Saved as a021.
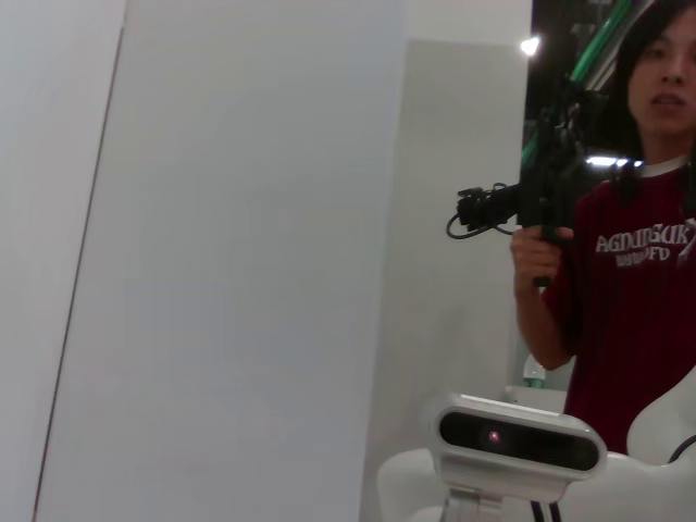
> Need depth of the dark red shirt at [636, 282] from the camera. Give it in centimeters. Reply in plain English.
The distance from the camera to the dark red shirt at [636, 282] is 109.0 centimeters.
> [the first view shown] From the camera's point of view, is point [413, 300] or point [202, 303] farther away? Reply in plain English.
Comparing point [413, 300] and point [202, 303], the more distant object is point [413, 300].
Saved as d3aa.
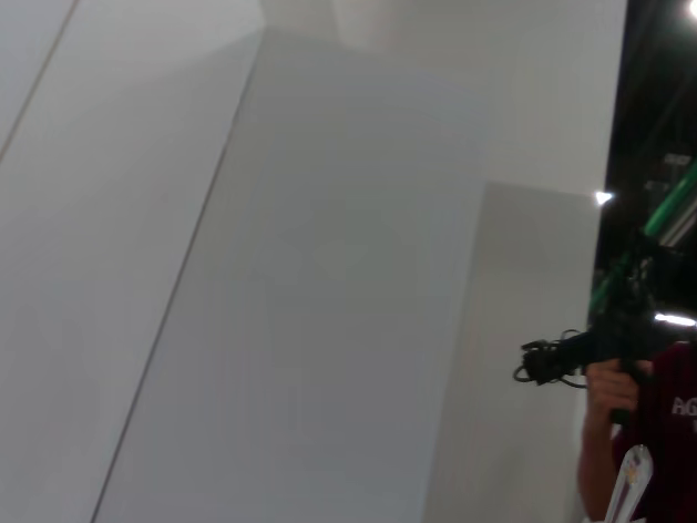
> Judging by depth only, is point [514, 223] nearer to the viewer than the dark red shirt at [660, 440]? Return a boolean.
False
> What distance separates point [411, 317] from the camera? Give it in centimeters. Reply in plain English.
From the lens, point [411, 317] is about 93.1 centimeters away.
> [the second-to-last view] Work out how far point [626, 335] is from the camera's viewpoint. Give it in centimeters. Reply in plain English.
The camera's distance to point [626, 335] comes out to 108.7 centimeters.
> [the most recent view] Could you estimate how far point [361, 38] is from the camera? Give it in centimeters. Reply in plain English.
Along the camera's viewing axis, point [361, 38] is 224.0 centimeters out.
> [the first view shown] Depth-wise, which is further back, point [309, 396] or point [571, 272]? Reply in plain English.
Comparing how far point [309, 396] and point [571, 272] are from the camera, the farther is point [571, 272].
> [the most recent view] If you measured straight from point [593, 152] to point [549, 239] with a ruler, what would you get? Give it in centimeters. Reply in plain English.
Taking depth into account, point [593, 152] and point [549, 239] are 35.6 centimeters apart.
